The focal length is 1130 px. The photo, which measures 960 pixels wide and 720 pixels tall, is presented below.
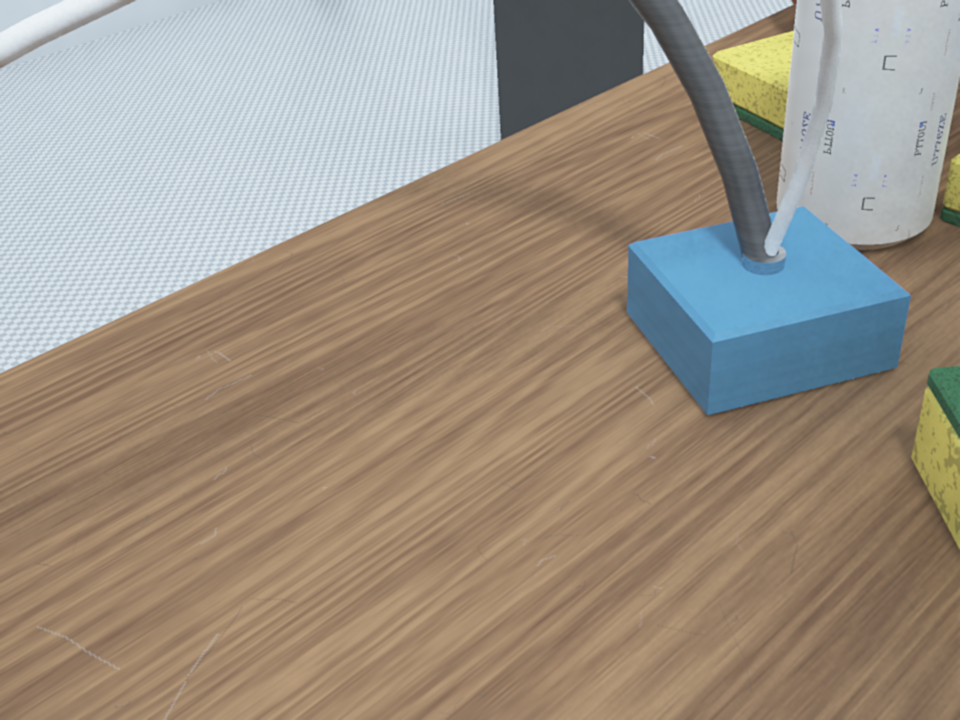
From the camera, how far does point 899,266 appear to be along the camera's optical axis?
1.516 feet

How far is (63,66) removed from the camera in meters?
3.293

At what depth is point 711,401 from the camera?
15.17 inches

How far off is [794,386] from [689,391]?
0.118ft

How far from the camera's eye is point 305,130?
2.814 m

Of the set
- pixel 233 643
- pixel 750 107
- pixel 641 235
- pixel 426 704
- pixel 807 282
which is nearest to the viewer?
pixel 426 704

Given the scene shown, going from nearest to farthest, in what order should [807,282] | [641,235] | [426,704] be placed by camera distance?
[426,704], [807,282], [641,235]

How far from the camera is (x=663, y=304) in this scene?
405 mm

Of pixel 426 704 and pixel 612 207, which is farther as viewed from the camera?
pixel 612 207

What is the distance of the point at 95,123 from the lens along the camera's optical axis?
9.621 feet

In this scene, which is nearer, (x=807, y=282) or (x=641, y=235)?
(x=807, y=282)

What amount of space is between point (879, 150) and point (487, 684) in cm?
26.6

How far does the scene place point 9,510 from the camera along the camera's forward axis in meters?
0.373

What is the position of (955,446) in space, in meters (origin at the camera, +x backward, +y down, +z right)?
(-0.329, 0.025, 0.138)

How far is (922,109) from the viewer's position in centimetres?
43.4

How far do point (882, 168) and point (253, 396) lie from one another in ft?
0.849

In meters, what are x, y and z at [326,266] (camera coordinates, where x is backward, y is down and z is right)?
(-0.490, -0.040, -0.066)

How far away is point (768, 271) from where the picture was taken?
39.8 cm

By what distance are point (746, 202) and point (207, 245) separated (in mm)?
2084

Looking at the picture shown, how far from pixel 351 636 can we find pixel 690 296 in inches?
6.44

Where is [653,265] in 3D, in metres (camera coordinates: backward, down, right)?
(-0.410, -0.034, 0.063)

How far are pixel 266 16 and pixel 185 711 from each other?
11.479ft

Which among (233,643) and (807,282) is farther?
(807,282)
